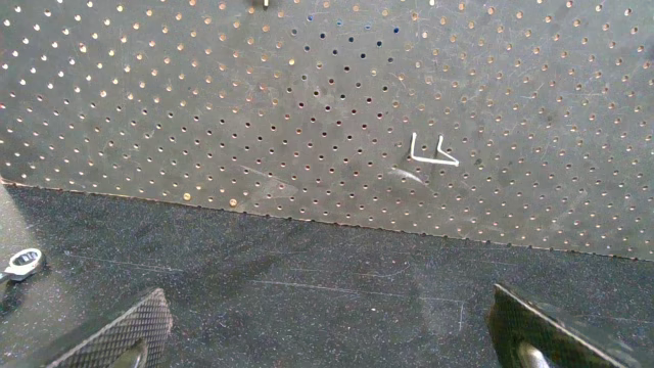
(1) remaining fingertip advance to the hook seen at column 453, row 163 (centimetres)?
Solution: 24.9 cm
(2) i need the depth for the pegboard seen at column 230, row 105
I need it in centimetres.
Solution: 32.5 cm
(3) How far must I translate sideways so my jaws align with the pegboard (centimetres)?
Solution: left: 10.4 cm
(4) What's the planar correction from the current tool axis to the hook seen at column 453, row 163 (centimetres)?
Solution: right: 12.0 cm, down: 5.7 cm
